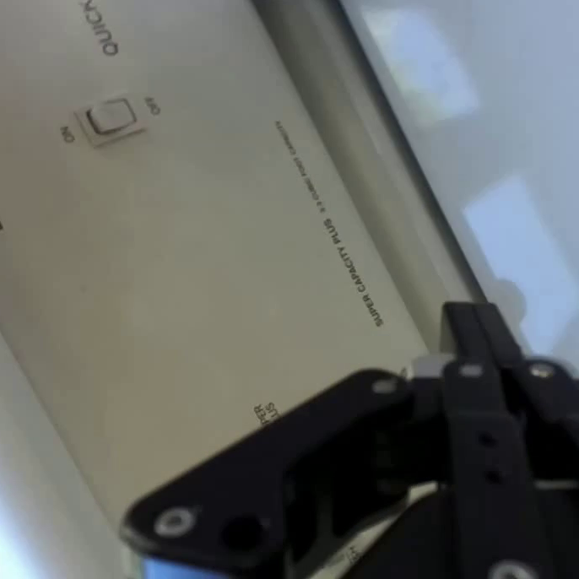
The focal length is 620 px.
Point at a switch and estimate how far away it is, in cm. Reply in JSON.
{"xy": [111, 116], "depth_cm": 23.2}
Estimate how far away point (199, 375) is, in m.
0.232
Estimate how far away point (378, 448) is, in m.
0.120
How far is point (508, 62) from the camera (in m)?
0.254
